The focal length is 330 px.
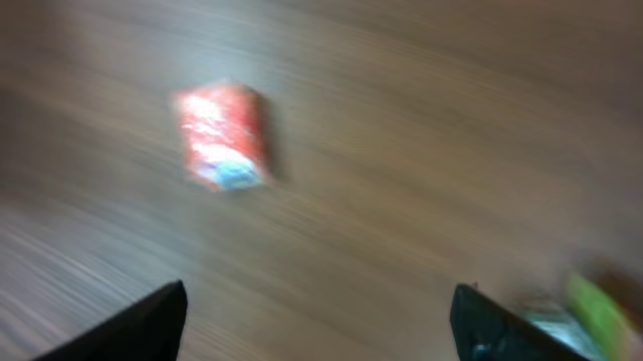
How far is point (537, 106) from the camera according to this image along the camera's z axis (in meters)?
0.23

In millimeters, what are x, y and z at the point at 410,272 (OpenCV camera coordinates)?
(72, 72, 253)

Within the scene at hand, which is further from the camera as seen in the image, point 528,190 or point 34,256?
point 34,256

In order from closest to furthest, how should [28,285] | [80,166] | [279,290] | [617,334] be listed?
[617,334]
[279,290]
[80,166]
[28,285]

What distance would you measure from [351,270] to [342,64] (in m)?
0.16

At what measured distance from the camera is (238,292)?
11.24 inches

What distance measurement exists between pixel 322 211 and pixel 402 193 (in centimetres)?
6.5

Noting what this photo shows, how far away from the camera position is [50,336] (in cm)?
33.5

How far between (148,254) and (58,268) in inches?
4.28

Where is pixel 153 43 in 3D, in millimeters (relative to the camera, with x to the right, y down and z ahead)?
(-147, -122, 288)

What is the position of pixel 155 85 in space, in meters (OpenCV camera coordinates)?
(-0.146, -0.084, 0.290)

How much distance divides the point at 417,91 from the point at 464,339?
0.20 meters

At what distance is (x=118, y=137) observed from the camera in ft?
0.99

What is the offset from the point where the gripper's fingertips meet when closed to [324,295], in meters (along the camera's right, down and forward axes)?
(0.005, 0.061, 0.174)

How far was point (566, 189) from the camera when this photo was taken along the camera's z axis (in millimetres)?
227

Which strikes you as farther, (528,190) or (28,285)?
(28,285)

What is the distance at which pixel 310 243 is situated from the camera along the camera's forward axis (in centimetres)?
26.9

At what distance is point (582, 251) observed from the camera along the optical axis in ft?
0.74

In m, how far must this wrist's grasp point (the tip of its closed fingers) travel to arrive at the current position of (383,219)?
0.17

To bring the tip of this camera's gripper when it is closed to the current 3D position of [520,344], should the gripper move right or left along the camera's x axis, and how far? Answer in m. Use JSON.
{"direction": "right", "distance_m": 0.040}

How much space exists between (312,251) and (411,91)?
14.8cm

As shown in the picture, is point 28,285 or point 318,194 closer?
point 318,194

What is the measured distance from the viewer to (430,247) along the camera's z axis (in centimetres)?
24.9

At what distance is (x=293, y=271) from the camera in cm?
27.3

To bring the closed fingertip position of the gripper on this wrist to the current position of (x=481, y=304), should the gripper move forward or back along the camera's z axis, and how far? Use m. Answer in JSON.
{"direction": "back", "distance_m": 0.017}

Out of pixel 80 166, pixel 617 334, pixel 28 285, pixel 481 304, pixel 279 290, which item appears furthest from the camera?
pixel 28 285

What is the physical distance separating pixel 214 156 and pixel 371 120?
0.406 ft
